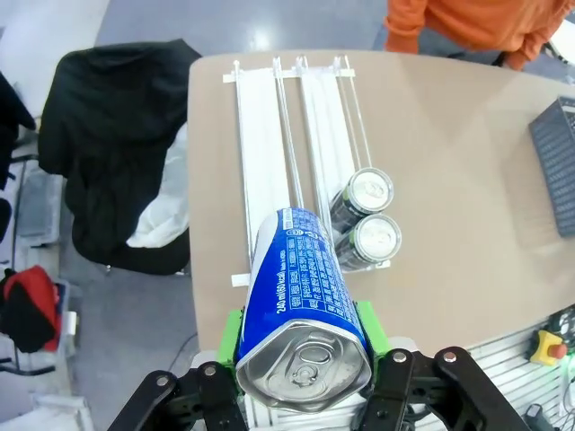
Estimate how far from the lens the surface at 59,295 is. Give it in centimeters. around 116.9cm
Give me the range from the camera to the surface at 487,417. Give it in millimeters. around 73mm
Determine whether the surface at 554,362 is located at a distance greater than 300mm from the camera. yes
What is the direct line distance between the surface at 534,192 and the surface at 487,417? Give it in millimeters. around 695mm
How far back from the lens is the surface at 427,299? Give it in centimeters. around 50.5cm
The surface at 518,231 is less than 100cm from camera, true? yes
